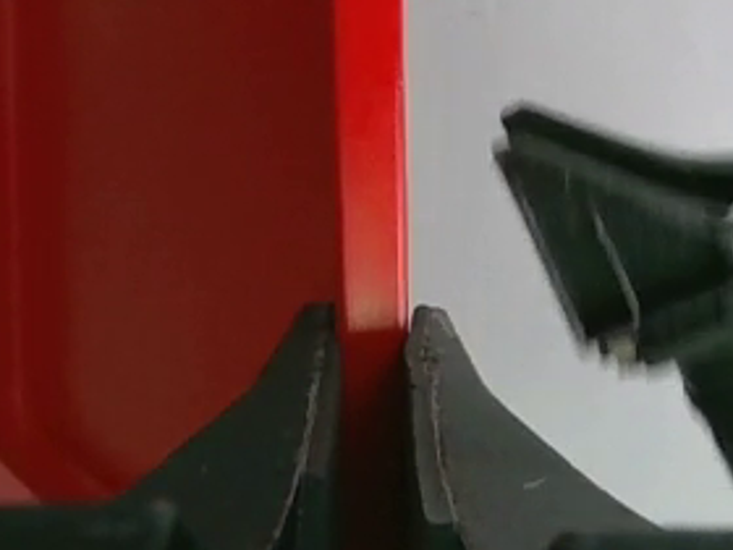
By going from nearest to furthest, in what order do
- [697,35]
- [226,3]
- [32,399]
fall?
1. [226,3]
2. [32,399]
3. [697,35]

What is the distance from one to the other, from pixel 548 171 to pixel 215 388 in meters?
0.228

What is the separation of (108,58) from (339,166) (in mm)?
99

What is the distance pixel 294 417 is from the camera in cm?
10.0

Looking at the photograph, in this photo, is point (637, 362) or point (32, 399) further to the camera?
point (637, 362)

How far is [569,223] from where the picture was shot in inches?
14.74

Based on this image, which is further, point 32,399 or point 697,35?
point 697,35

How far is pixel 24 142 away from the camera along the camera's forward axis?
0.846ft

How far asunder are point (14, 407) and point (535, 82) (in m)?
0.631

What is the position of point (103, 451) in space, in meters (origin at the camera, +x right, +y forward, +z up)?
(-0.055, 0.218, -0.037)

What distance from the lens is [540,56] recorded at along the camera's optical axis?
2.653 ft

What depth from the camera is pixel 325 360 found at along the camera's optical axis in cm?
12.0

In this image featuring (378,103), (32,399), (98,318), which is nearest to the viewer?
(378,103)

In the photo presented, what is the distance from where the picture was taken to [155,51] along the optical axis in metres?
0.186

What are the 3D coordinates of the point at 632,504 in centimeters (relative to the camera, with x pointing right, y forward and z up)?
(22.8, 89.1, -19.5)

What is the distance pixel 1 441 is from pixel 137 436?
0.231 feet

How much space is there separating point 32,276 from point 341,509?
6.18 inches

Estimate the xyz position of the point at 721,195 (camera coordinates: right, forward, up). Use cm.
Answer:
(14.1, 40.6, 3.2)

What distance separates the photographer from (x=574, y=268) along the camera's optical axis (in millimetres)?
378

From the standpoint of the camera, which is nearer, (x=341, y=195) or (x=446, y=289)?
(x=341, y=195)

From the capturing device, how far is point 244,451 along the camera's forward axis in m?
0.092

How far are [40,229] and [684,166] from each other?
0.860 feet

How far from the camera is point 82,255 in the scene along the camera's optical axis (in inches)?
8.83
